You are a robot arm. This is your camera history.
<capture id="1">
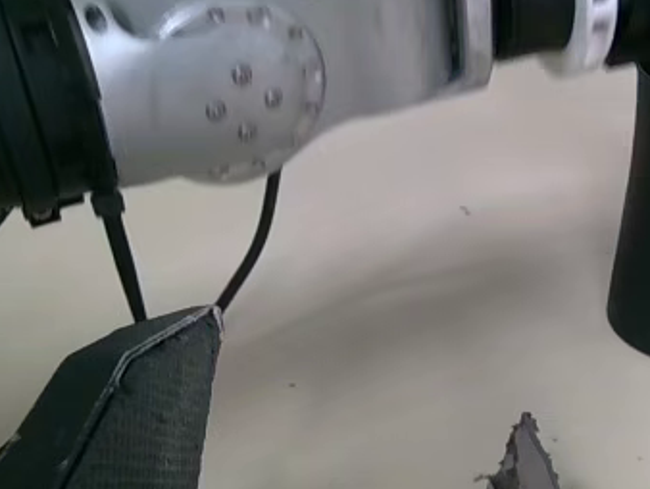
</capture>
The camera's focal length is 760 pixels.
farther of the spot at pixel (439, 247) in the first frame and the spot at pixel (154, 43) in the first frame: The spot at pixel (439, 247) in the first frame.
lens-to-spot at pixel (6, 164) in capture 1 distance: 190 millimetres.
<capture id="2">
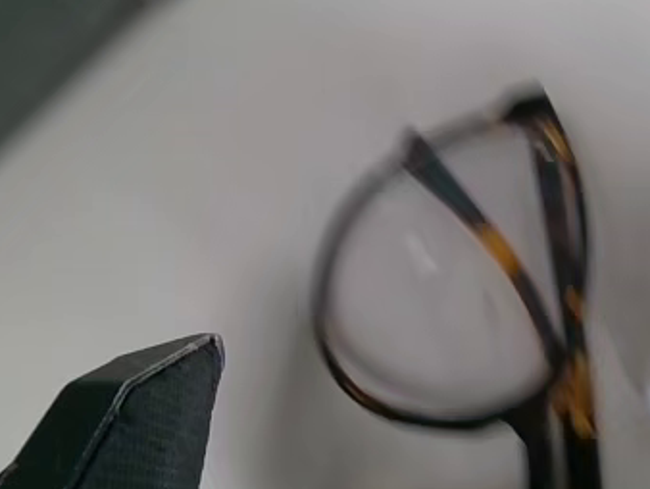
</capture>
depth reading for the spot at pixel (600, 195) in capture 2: 140 millimetres.
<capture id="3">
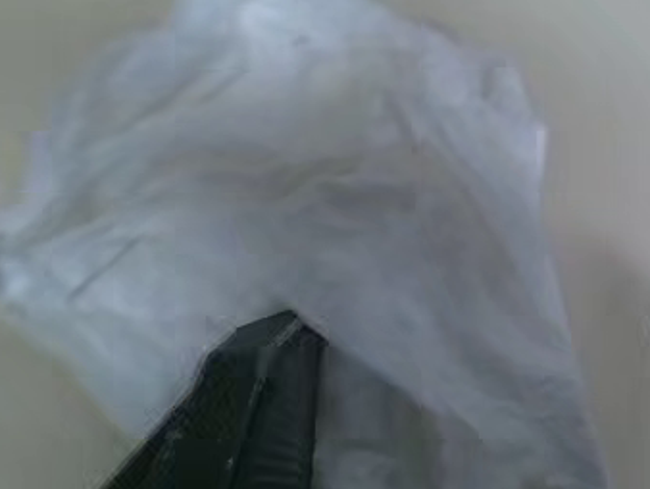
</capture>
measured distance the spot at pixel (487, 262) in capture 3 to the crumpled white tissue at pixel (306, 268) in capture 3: 22 millimetres.
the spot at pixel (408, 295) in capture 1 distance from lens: 343 millimetres.
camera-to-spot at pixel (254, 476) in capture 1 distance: 256 millimetres.
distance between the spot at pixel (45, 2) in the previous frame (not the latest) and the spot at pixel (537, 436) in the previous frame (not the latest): 121 millimetres.
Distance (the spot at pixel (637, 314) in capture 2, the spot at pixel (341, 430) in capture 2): 56 millimetres.
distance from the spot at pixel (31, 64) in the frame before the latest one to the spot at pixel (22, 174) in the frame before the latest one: 22 millimetres.
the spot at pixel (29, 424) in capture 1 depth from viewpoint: 69 millimetres.
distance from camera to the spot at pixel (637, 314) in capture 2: 130 millimetres.
